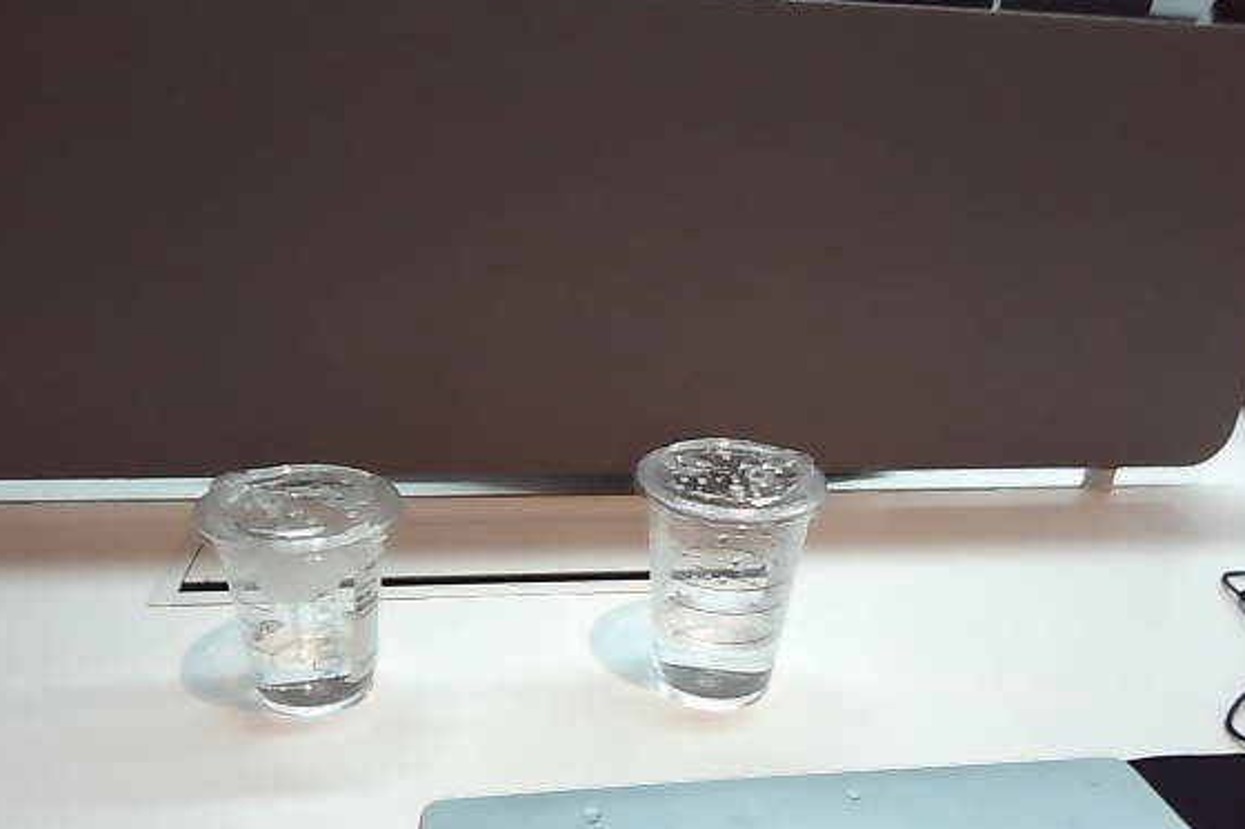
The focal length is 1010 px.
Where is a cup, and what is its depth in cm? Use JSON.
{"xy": [294, 534], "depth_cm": 45.9}
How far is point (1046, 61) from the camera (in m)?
0.658
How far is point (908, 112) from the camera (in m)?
0.661
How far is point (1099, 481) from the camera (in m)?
0.837
